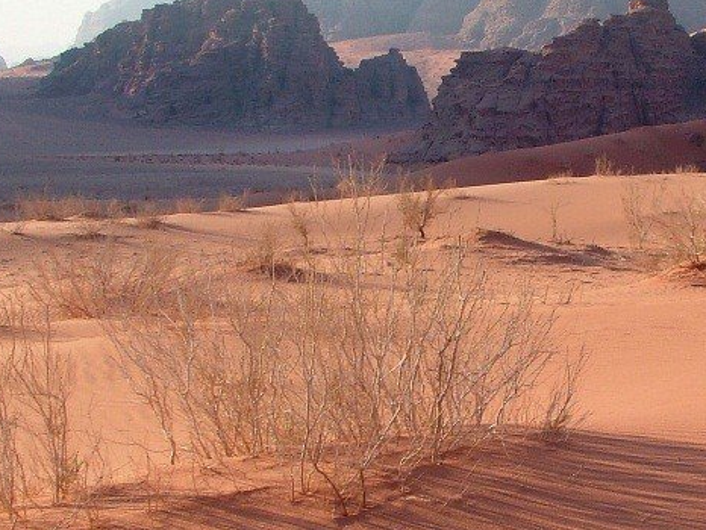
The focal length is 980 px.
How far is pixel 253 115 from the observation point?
229ft

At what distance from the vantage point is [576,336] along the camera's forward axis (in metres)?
8.32

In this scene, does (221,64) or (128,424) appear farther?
(221,64)

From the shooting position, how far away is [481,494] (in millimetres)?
3773

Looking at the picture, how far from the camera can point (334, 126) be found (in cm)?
6982

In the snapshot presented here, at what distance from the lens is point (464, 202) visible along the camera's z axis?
66.9 ft

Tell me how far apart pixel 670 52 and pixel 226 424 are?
4680 cm

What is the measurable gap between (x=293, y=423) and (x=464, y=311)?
3.41 ft

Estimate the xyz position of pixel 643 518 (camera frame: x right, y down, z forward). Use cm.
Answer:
(108, 95, 350)

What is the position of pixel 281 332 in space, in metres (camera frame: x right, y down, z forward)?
(-0.31, 0.31, 4.52)

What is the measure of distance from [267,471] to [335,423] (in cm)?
54

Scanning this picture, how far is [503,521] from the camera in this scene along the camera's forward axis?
3.52m

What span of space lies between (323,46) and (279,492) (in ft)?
239

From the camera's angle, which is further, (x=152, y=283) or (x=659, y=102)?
(x=659, y=102)

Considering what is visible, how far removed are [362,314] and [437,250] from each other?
388 inches

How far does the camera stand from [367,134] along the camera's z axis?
67361mm

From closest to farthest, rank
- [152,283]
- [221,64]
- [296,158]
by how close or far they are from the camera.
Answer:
[152,283] → [296,158] → [221,64]

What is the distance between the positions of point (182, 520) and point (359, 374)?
84cm

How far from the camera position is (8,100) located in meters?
75.2

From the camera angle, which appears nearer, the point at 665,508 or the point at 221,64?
the point at 665,508

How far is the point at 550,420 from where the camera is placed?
450cm

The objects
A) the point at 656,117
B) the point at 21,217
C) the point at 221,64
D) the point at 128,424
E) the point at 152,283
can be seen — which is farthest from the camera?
the point at 221,64

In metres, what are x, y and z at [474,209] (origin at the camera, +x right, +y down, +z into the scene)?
(2.49, -1.12, 19.82)
